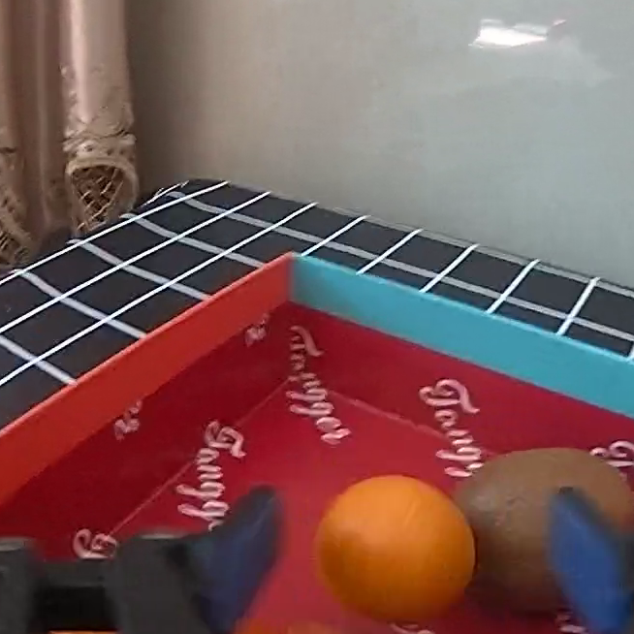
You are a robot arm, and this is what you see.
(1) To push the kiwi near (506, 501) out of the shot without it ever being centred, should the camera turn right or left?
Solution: left
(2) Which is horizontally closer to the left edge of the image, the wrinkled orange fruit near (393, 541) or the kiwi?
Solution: the wrinkled orange fruit
